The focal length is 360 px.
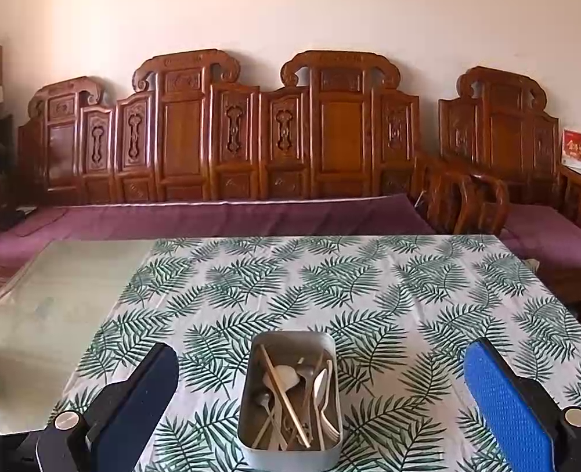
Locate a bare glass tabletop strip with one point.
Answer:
(50,307)

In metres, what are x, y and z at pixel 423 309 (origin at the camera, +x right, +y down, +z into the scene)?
(0.249, 0.139, 0.631)

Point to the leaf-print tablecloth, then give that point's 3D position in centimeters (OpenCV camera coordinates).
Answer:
[381, 302], at (17.3, 12.7, 66.0)

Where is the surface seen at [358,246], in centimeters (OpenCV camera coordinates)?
(16.8, 2.6, 87.4)

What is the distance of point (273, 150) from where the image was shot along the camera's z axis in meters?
1.49

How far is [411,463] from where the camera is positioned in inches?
13.83

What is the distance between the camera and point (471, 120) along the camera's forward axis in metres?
1.42

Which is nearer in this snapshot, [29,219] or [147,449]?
[147,449]

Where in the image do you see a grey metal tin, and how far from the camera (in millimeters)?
(291, 403), 438 millimeters

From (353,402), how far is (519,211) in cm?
132.2

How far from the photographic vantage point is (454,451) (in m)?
0.35

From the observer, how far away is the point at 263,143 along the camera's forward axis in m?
1.49

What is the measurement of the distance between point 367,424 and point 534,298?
49.3cm

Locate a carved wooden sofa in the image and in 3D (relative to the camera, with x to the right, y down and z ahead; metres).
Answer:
(236, 151), at (-0.236, -0.364, 1.500)

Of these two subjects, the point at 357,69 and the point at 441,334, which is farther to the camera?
the point at 357,69

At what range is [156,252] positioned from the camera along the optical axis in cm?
86.2

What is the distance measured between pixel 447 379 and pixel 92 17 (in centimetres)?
199.5

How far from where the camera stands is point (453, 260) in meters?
0.80

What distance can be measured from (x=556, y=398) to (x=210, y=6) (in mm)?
1766

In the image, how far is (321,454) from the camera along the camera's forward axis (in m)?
0.33

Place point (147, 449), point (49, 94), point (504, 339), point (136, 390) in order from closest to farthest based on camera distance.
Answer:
point (136, 390)
point (147, 449)
point (504, 339)
point (49, 94)
